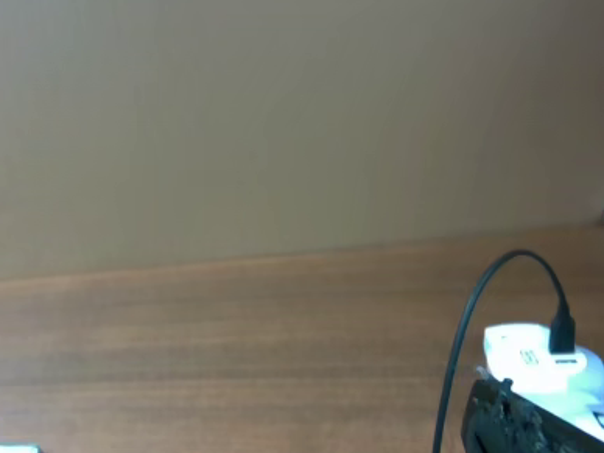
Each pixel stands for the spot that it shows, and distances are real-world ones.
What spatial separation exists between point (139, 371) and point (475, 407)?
0.457 meters

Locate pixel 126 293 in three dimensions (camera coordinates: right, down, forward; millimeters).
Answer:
(-229, 88, 636)

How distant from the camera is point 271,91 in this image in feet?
1.943

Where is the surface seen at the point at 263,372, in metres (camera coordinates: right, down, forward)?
(-0.037, 0.137, 0.477)

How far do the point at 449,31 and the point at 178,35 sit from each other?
29.8 centimetres

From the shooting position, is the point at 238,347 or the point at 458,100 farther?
the point at 458,100

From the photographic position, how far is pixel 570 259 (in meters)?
0.598

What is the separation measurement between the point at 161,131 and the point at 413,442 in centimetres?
44.0

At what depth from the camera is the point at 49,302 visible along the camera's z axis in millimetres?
638

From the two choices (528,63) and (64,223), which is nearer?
(528,63)

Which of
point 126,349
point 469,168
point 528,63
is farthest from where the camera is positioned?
point 469,168

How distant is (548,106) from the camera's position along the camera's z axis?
0.603m

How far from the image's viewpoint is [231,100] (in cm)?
59.7

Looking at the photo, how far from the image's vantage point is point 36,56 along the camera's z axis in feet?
1.874

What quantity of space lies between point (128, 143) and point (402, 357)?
40.8 centimetres

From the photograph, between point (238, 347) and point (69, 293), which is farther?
point (69, 293)

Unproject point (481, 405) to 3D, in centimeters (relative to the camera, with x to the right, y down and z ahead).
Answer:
(3.1, 3.2, 9.6)

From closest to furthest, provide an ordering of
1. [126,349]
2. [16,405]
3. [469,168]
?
[16,405]
[126,349]
[469,168]

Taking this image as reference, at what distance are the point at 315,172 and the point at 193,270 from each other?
208 millimetres

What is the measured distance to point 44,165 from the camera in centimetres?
63.3

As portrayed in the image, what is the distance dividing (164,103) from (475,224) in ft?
1.358

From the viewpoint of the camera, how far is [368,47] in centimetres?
57.2

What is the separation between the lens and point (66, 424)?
0.436 metres
